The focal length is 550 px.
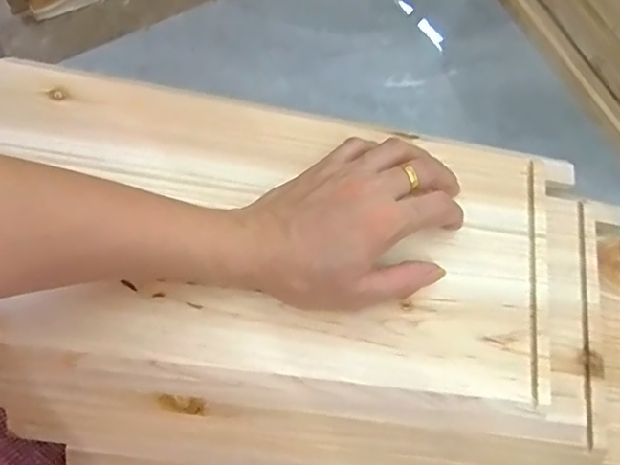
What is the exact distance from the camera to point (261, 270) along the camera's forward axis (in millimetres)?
331

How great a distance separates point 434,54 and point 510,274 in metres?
0.241

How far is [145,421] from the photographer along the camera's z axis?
0.364m

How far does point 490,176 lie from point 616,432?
0.189m

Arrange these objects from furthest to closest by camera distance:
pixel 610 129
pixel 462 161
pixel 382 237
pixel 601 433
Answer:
pixel 610 129, pixel 462 161, pixel 601 433, pixel 382 237

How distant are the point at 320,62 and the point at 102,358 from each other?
1.076ft

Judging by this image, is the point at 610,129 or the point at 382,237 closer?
the point at 382,237

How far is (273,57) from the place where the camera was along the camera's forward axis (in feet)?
1.682

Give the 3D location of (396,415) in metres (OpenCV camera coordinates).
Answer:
(0.055, 0.118, 0.361)

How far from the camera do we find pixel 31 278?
0.905 feet

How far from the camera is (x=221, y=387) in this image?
0.353 meters

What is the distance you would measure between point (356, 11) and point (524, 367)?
1.160 ft

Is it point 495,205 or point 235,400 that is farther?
point 495,205

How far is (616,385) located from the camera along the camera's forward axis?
1.295 ft

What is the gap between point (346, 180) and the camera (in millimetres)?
357

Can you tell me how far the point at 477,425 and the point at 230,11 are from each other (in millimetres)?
413

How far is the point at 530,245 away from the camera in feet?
1.296

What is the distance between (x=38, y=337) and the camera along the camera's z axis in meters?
0.343

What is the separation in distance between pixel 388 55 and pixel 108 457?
0.417 m

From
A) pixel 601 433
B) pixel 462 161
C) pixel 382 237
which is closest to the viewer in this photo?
pixel 382 237

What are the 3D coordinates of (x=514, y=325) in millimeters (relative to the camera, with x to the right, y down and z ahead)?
(132, 61, 373)

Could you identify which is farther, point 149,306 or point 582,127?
point 582,127

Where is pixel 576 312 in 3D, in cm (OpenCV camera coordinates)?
(18.3, 5.5, 39.9)
